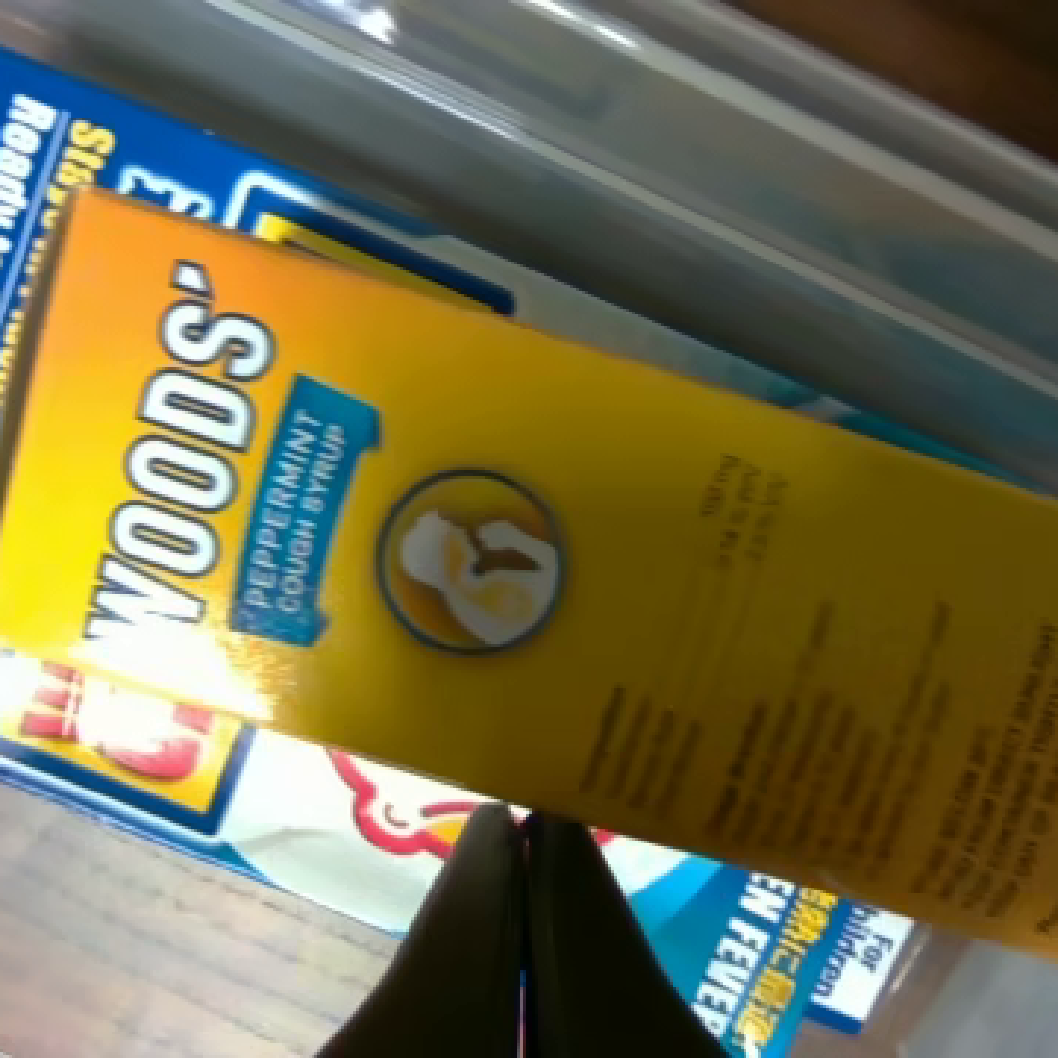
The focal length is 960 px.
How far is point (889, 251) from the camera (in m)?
0.157
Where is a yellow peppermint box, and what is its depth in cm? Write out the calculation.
Pixel: (386, 524)
Edges: (696, 852), (825, 427)
Size in the image = sqrt((825 - 696)^2 + (852 - 427)^2) = 444 px
Real size: about 3.8 cm
Distance = focal length * real size / size in the image = 960 * 3.8 / 444 = 8.2 cm
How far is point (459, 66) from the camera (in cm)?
15.4
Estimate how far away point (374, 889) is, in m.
0.145
